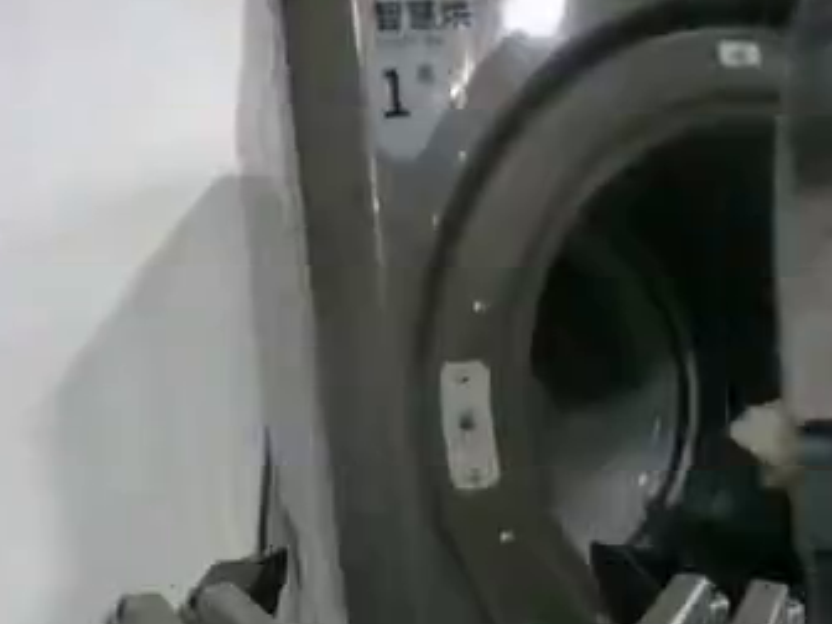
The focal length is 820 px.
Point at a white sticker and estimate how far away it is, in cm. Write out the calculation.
Position in the image: (466, 377)
Opposite edges: (461, 363), (475, 489)
Span in pixels = sqrt((475 - 461)^2 + (489 - 363)^2) = 127 px
Physical span: about 8.4 cm
Depth = focal length * physical span / span in pixels = 820 * 8.4 / 127 = 54.2 cm
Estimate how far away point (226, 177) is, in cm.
131.1
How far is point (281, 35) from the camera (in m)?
0.562
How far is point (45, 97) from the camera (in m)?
1.247
